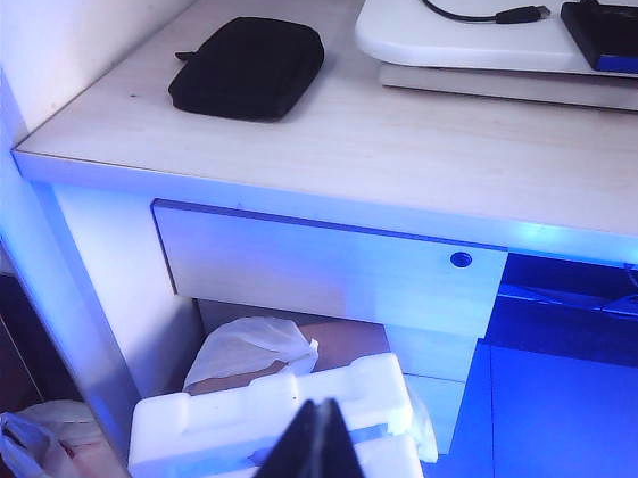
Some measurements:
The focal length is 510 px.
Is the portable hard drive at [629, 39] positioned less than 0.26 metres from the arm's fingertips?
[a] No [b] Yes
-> [a]
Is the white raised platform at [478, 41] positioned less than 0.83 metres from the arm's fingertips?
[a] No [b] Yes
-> [b]
